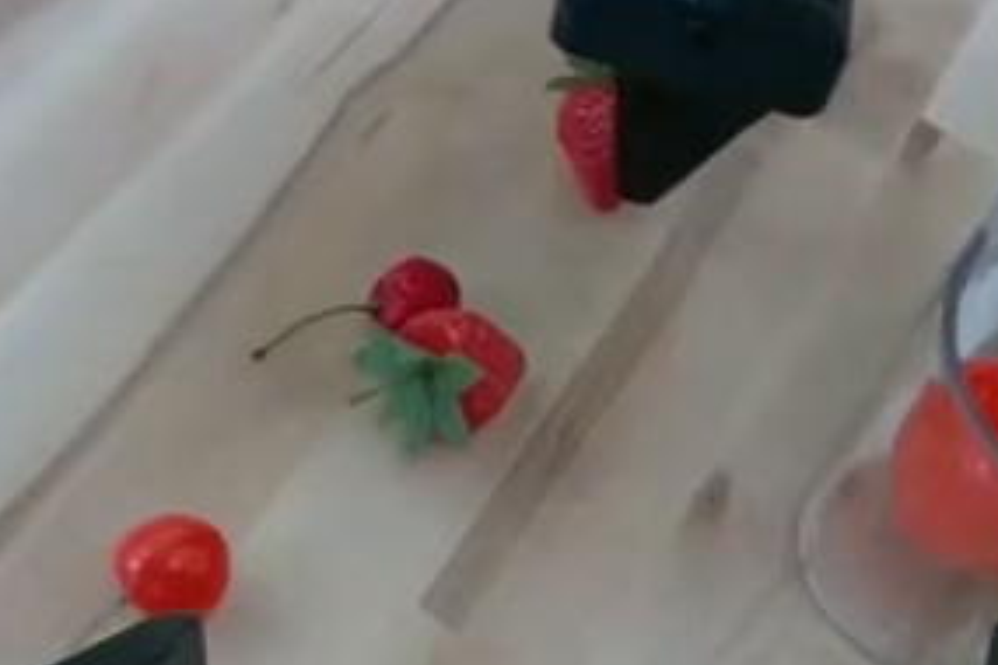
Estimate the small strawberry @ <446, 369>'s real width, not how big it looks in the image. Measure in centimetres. Something like 3.3 centimeters.
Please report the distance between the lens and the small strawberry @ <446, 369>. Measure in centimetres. I'd say 26.7 centimeters.
